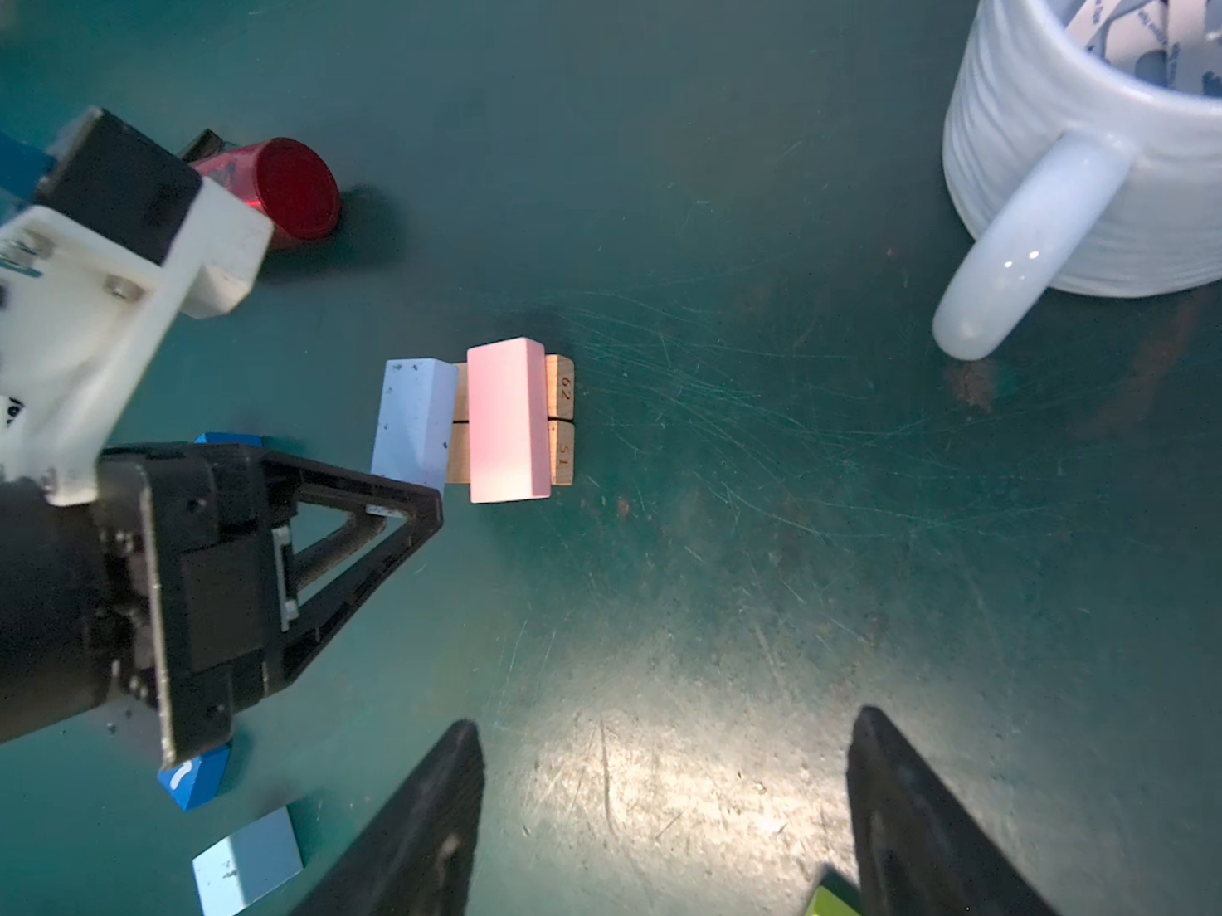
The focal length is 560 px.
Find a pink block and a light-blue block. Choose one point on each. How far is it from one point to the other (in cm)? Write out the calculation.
Pink block: pixel (508, 435), depth ≈ 22.2 cm
Light-blue block: pixel (254, 859), depth ≈ 26.6 cm
Difference across the image ≈ 23.2 cm
Depth difference = 26.6 - 22.2 = 4.4 cm
Straight-line distance = sqrt(difference across the image^2 + depth difference^2) = sqrt(23.2^2 + 4.4^2) = 23.6 cm
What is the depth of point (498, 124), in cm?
27.5
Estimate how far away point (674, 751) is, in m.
0.214
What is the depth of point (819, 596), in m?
0.199
